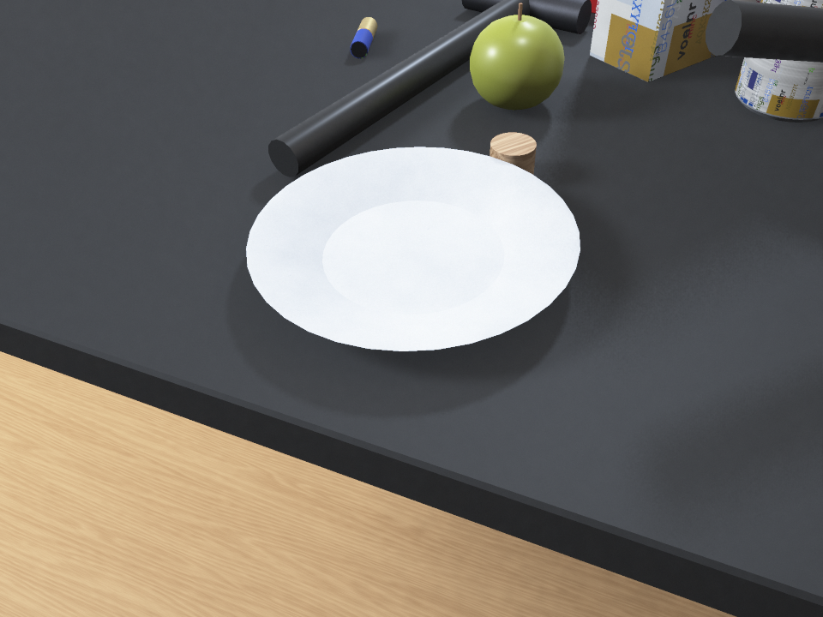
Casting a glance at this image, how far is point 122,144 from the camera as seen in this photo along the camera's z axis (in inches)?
18.62

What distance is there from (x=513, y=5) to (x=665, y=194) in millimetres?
250

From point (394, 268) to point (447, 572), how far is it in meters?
0.757

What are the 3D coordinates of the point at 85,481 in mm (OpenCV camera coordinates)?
(-526, 279, 1136)

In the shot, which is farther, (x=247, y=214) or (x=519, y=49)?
(x=519, y=49)

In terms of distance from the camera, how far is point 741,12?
28.5 centimetres

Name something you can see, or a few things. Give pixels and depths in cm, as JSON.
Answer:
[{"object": "hammer", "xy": [410, 80], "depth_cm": 48.5}]

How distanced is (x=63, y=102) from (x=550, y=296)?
0.406 meters

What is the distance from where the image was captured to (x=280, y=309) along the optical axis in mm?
321

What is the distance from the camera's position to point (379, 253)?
0.371m

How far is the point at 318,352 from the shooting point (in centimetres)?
32.5

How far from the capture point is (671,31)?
0.495m

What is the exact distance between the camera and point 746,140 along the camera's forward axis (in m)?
0.450

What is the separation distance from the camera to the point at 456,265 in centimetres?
36.2

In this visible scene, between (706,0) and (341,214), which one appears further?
(706,0)

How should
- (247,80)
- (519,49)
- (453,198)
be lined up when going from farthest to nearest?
(247,80) → (519,49) → (453,198)

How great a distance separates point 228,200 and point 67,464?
0.929 m

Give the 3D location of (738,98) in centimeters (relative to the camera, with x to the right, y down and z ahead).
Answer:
(22.3, -14.4, 48.1)
